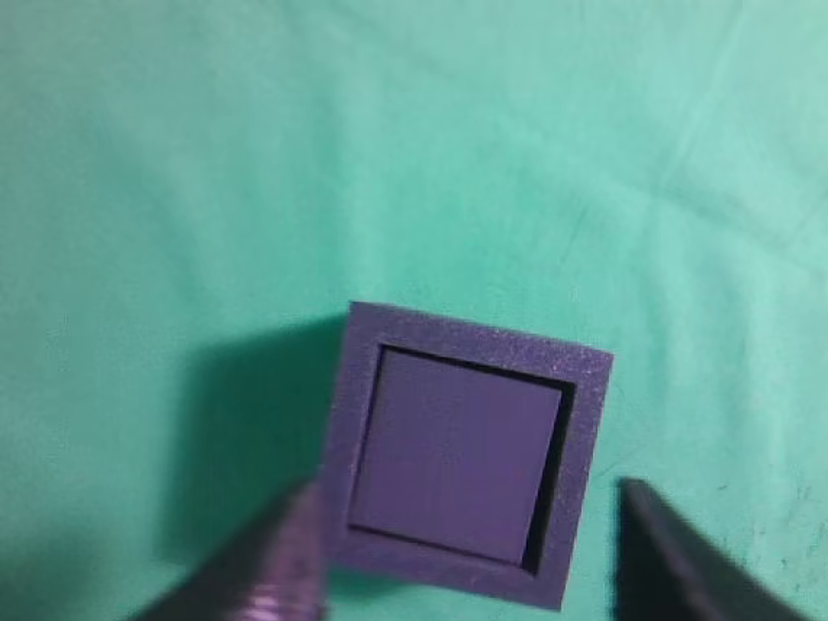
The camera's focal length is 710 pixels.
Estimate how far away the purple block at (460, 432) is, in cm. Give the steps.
Actual span ≈ 8.3 cm
Opposite edges: (429, 582), (482, 326)
Span in the image = sqrt((482 - 429)^2 + (582 - 326)^2) = 261 px
Distance from the camera = focal length * actual span / span in the image = 710 * 8.3 / 261 = 22.6 cm
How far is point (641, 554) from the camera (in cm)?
9.7
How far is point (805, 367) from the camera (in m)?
0.30
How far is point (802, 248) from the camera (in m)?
0.30
